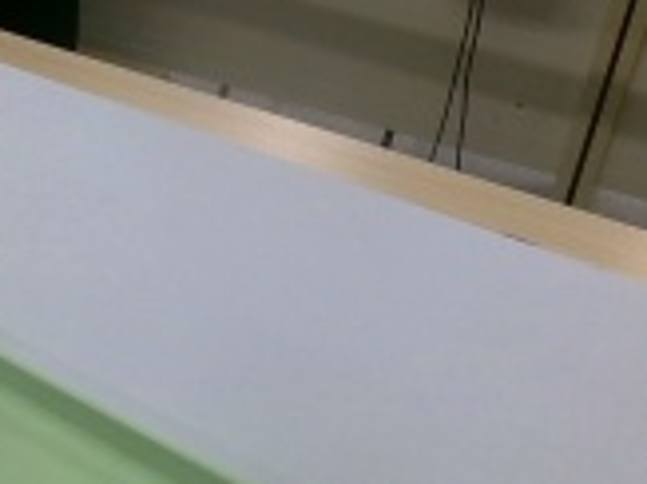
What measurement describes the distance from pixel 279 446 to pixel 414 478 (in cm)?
4.5

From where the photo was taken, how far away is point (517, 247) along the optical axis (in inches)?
16.83

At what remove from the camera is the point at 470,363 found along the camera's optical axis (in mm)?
343

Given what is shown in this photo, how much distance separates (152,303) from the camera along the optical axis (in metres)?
0.347

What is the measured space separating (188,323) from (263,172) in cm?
14.5

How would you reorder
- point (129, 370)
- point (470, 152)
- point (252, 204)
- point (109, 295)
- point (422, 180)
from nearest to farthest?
1. point (129, 370)
2. point (109, 295)
3. point (252, 204)
4. point (422, 180)
5. point (470, 152)

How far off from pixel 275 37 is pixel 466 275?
1.309 meters

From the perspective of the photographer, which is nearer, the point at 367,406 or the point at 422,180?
the point at 367,406

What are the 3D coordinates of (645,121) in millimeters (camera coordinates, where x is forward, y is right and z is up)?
(1467, 508, 194)

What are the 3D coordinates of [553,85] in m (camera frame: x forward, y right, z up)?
(1.487, 0.372, 0.258)

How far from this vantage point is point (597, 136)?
149.7cm

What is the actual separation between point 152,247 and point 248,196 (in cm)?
7.1

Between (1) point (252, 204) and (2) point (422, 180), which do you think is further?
(2) point (422, 180)

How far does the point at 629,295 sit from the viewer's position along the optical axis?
1.328 feet

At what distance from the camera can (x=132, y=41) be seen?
1767 mm

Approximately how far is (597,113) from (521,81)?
13.0 centimetres

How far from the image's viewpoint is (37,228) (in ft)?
1.265

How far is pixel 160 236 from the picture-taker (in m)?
0.393

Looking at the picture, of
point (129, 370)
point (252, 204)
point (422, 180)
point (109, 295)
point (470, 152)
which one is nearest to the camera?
point (129, 370)

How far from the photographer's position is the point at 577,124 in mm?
1500

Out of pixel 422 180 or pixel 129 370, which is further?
pixel 422 180

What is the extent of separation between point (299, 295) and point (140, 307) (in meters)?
0.068

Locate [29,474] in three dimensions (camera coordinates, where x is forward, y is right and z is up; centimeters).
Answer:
(25.6, -9.1, -7.2)
